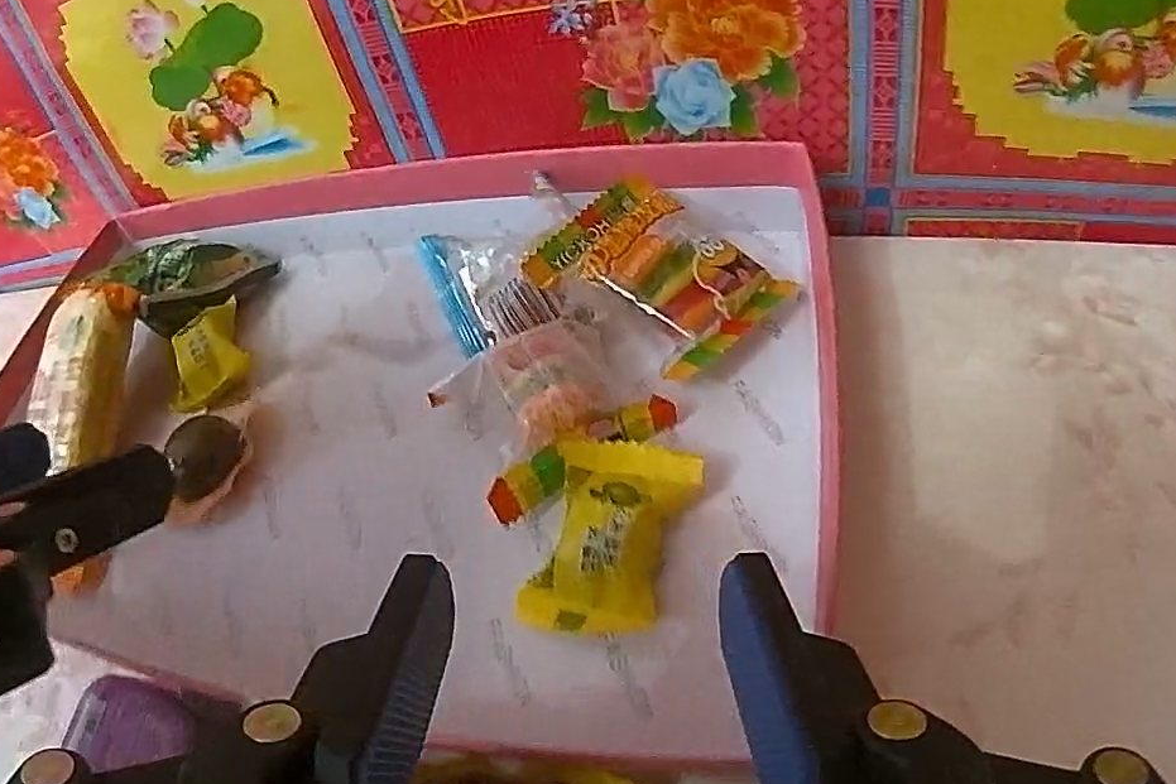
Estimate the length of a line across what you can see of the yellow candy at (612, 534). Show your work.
Real size ≈ 4.5 cm
Edges: (586, 636), (636, 443)
Size in the image = √((636 − 586)² + (636 − 443)²) = 199 px
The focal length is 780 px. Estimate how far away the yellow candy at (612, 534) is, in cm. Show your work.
Distance from the camera = focal length × real size / size in the image = 780 × 4.5 / 199 = 17.6 cm
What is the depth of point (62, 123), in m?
0.247
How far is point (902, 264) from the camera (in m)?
0.222
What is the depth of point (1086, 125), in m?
0.189
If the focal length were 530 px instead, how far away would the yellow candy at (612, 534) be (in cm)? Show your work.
Distance from the camera = focal length × real size / size in the image = 530 × 4.5 / 199 = 12.0 cm
